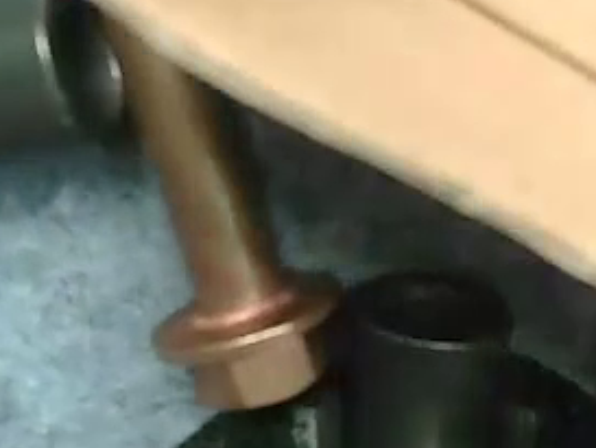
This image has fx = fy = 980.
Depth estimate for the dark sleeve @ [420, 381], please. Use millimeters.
99 mm.
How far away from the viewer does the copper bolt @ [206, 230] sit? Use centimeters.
9.6 cm.
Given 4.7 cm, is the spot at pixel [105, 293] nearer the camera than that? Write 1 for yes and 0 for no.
0
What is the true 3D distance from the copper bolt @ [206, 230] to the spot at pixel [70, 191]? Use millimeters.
21 mm.
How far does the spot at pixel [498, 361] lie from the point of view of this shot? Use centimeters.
10.1 cm.
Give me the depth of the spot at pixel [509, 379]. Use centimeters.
10.8 cm.
